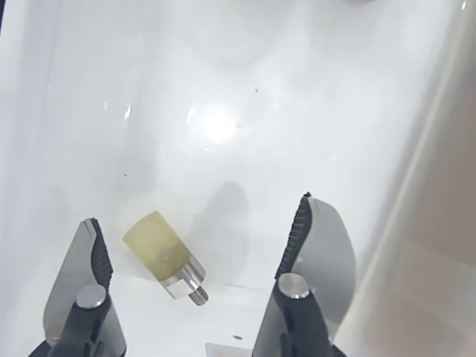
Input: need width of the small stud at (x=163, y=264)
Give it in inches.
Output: Something like 1.0 inches.
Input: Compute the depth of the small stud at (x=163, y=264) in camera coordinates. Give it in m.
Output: Close to 0.180 meters.
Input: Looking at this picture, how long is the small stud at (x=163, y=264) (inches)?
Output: Maybe 2.7 inches.
